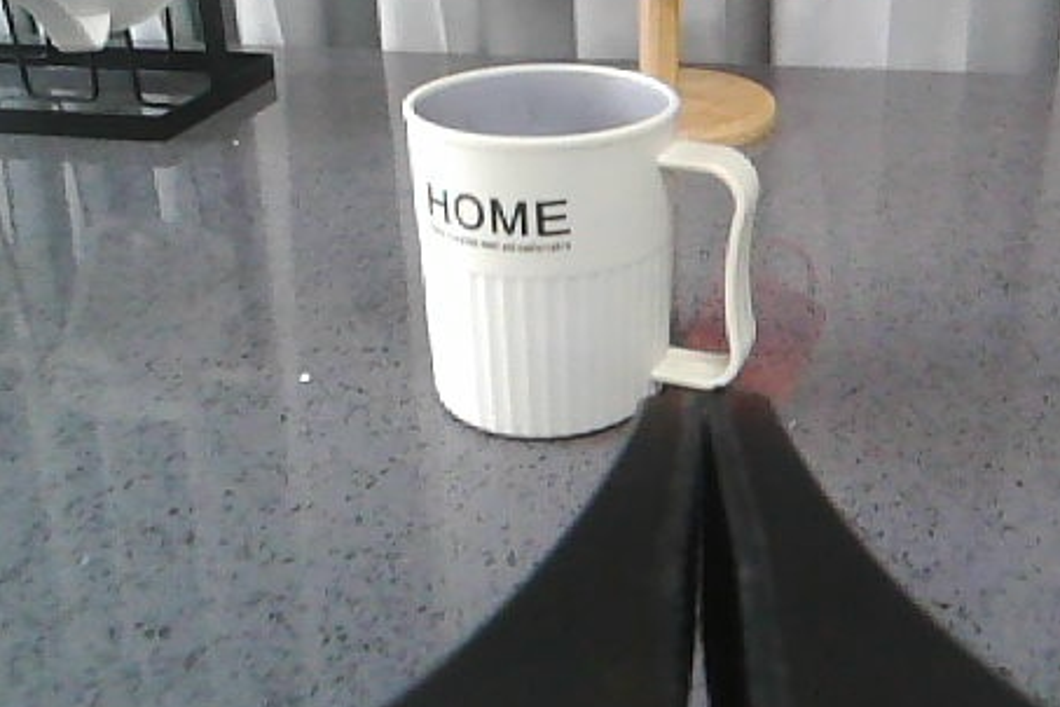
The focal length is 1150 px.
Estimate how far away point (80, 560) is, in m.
0.301
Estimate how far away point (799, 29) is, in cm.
74.8
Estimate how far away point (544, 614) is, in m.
0.075
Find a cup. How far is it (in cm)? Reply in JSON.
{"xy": [544, 162], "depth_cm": 31.2}
